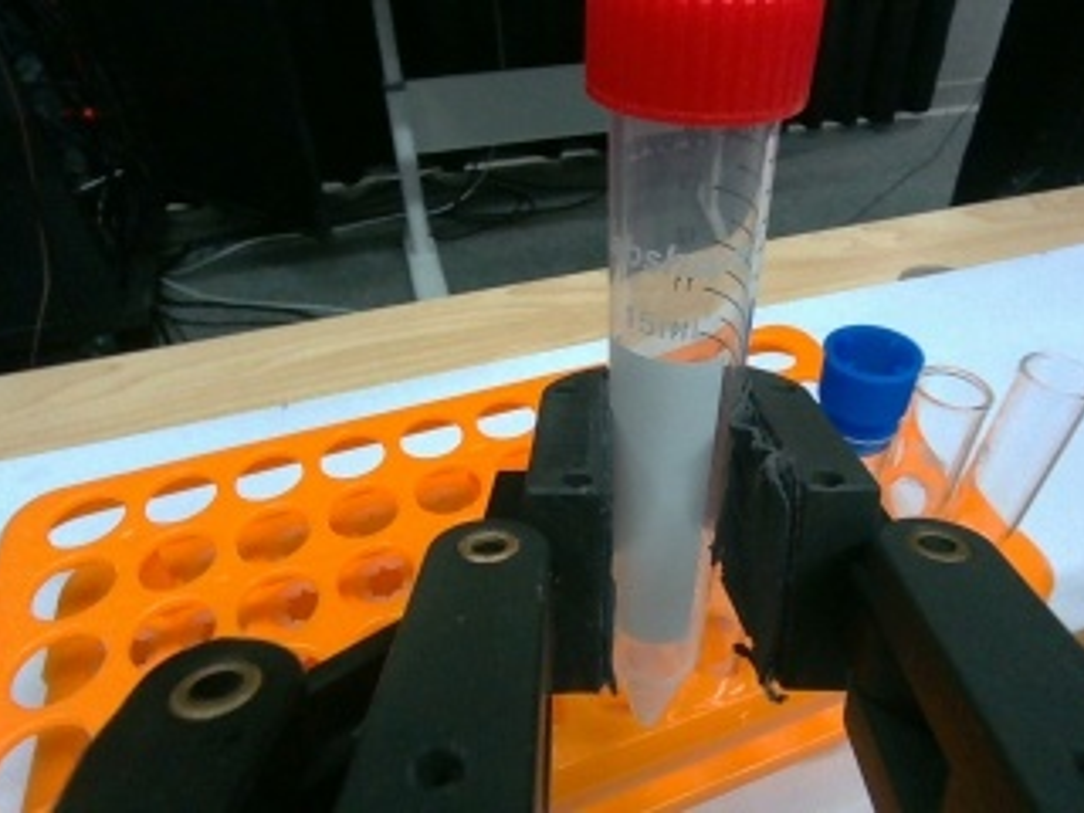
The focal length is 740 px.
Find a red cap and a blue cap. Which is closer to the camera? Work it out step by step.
Red cap: at (692, 59), depth ≈ 5.4 cm
Blue cap: at (872, 353), depth ≈ 12.6 cm
Compare the depths: 5.4 < 12.6
Closer to the camera: red cap
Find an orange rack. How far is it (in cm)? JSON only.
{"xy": [259, 540], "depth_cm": 19.0}
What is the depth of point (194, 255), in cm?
173.6
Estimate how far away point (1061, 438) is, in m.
0.152
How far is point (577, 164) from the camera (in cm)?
213.6
